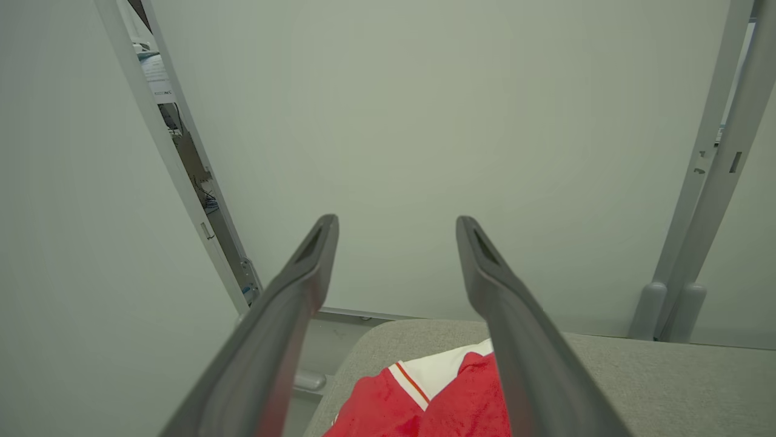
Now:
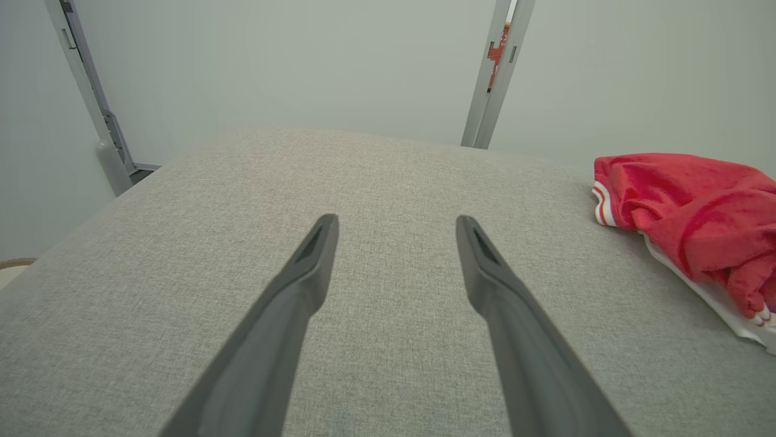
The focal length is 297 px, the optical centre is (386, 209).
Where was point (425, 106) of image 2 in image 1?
[598, 236]
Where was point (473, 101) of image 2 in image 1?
[673, 224]
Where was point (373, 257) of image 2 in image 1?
out of view
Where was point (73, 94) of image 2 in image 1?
[213, 279]
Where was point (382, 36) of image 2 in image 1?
[534, 165]
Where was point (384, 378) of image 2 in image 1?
out of view
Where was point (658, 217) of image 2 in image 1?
out of view
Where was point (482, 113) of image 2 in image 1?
[688, 238]
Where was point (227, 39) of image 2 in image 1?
[352, 188]
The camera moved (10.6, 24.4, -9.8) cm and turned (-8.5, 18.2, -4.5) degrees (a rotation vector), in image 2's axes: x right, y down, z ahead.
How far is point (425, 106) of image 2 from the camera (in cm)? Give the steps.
In image 1: (598, 236)
Lens distortion: small
Corrected for the turn = (598, 236) rotated by (8.5, -18.2, 4.5) degrees = (477, 202)
Disparity in y = 202 - 106 = 96 px
Pixels from centre = 202 - 209 = -7 px
Depth = (focal length · move down - pixels from centre · move ahead) / disparity = (297 · 24.4 - (-7) · (-9.8)) / 96 = (7246.8 - 68.6) / 96 = 7178.2 / 96 = 74.8 cm
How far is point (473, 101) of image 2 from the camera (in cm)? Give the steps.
In image 1: (673, 224)
Lens distortion: too large to triangulate
Estimated depth ≈ 73.5 cm
